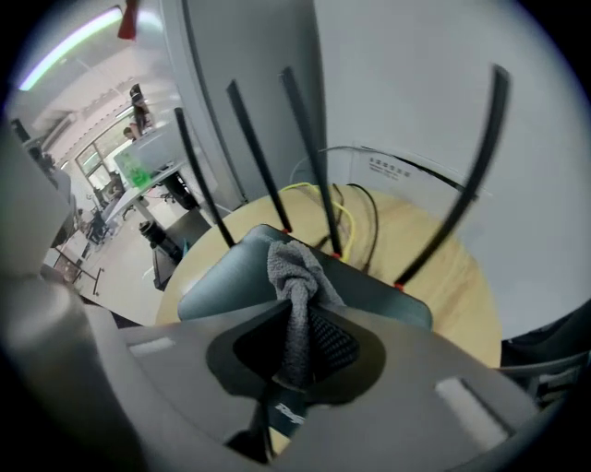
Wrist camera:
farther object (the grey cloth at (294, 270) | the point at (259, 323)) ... grey cloth at (294, 270)
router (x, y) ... (229, 276)
